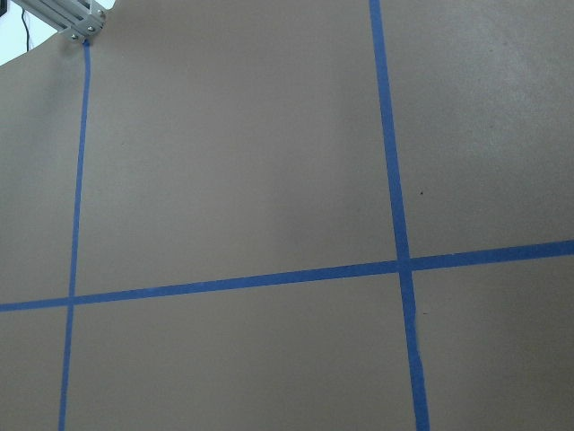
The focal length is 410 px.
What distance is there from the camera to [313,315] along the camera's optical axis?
360mm

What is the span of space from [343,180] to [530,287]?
0.553ft

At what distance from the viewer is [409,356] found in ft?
1.047

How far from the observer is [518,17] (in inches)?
13.21

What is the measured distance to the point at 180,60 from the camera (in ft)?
1.640

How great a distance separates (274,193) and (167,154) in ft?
0.505

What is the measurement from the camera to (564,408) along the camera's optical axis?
0.271m

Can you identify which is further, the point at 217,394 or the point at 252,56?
the point at 252,56

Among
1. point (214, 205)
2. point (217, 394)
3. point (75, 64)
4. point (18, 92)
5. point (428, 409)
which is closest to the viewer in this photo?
point (428, 409)

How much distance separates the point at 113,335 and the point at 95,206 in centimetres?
16.1

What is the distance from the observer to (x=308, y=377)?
1.148 ft

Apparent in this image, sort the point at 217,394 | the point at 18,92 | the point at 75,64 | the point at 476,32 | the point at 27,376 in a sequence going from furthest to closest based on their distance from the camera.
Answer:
the point at 18,92
the point at 75,64
the point at 27,376
the point at 217,394
the point at 476,32

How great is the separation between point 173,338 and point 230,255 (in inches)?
4.13

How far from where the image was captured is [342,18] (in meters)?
0.411

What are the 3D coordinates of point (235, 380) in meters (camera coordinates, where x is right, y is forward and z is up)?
(-0.048, 0.380, -0.153)

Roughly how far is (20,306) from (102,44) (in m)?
0.370

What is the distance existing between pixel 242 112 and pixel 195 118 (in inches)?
2.45

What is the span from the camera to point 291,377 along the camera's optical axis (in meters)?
0.357

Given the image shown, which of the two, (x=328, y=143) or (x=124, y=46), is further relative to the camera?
(x=124, y=46)

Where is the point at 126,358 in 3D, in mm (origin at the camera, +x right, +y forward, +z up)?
(-173, 442, -155)

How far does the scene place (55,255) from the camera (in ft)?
1.733

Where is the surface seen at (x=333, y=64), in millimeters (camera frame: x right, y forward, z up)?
(45, 404, 146)

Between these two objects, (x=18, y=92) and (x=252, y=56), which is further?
(x=18, y=92)
